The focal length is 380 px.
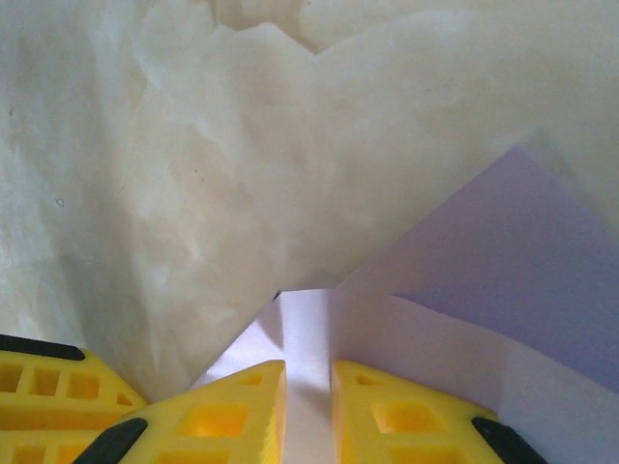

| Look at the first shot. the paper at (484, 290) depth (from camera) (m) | 0.073 |
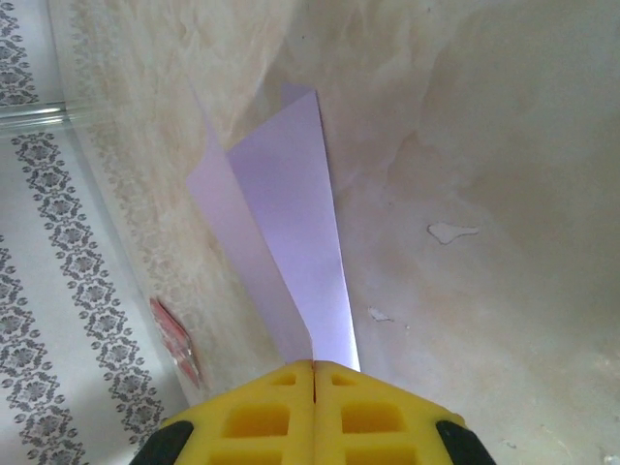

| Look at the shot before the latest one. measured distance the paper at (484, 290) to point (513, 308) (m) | 0.006 |
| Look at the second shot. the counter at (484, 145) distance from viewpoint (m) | 0.095 |
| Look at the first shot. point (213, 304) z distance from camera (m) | 0.116 |
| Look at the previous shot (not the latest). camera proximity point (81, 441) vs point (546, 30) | point (546, 30) |
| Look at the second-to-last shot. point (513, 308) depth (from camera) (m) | 0.071 |
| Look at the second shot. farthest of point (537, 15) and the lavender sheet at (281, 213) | lavender sheet at (281, 213) |
